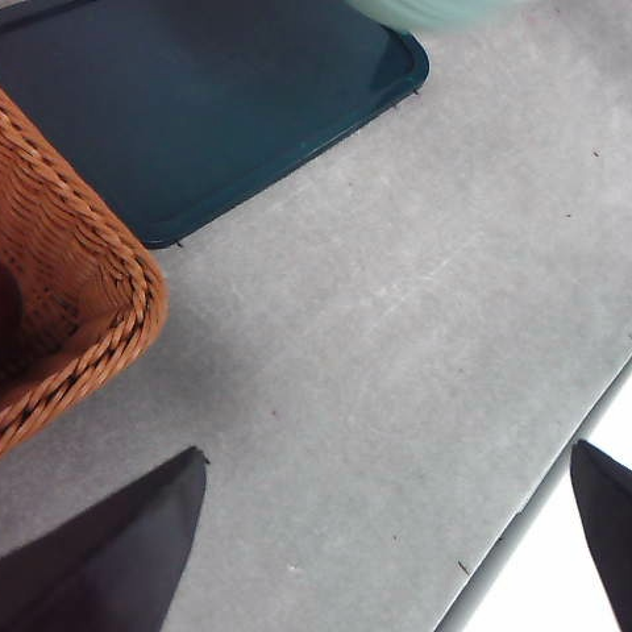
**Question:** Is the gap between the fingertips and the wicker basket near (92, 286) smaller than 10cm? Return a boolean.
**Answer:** false

